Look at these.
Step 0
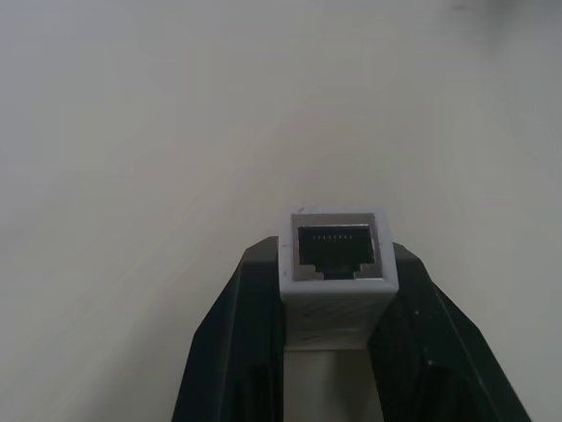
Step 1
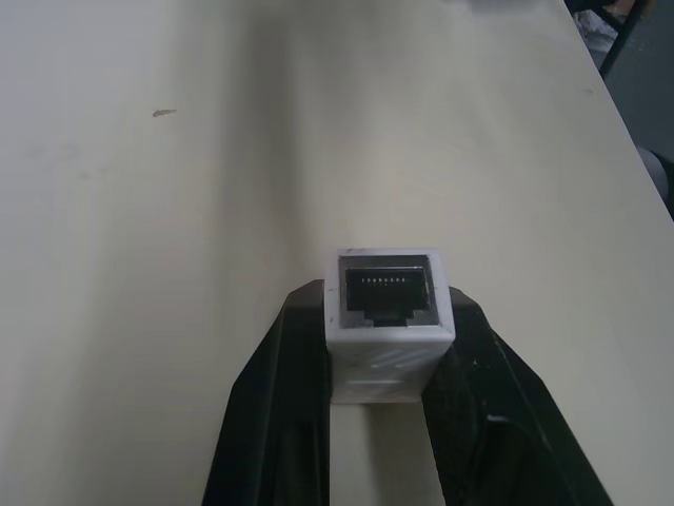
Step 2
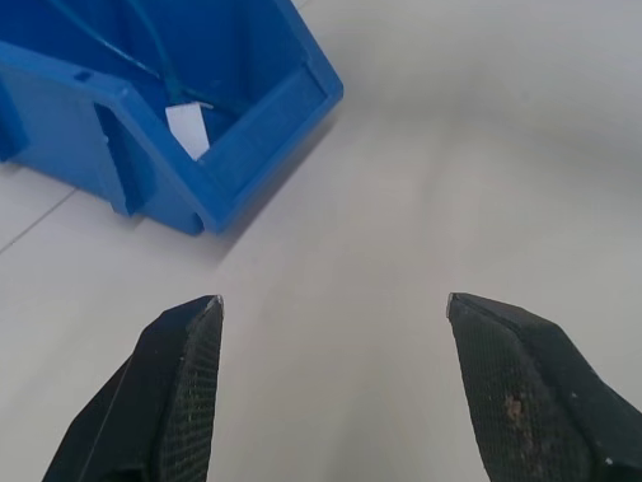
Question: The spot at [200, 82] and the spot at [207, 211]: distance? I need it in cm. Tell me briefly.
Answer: Approximately 14.5 centimeters.

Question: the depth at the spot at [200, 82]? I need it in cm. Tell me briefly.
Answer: 32.6 centimeters, roughly.

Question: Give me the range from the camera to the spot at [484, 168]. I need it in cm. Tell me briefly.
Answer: The spot at [484, 168] sits about 28.7 centimeters away.

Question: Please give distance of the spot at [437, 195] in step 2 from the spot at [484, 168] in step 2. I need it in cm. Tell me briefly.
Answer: Best guess: 3.8 centimeters.

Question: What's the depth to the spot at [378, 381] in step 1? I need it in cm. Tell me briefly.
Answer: 7.9 centimeters or so.

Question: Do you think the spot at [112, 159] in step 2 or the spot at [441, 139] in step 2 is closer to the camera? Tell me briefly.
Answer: Pretty sure it's the spot at [112, 159] in step 2.

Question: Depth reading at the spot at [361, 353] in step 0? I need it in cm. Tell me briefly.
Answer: Roughly 8.7 centimeters from the viewpoint.

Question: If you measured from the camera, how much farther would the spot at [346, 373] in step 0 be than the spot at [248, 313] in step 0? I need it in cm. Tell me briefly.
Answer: Something like 2.2 centimeters.

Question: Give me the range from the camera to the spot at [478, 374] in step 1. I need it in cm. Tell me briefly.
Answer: I'd estimate 6.4 centimeters.

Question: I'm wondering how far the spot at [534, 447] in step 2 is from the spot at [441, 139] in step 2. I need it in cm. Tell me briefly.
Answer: Close to 25.7 centimeters.

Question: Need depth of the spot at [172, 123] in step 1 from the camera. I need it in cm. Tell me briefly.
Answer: The camera is 13.0 centimeters from the spot at [172, 123] in step 1.

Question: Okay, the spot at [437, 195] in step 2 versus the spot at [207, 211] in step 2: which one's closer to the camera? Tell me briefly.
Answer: The spot at [207, 211] in step 2 is closer to the camera.

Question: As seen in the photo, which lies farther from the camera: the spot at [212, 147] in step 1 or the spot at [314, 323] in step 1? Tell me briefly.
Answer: I'd go with the spot at [212, 147] in step 1.

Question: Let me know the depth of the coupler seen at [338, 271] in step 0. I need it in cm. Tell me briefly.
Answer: Maybe 6.9 centimeters.

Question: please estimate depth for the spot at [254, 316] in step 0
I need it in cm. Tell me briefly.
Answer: I'd say 6.4 centimeters.

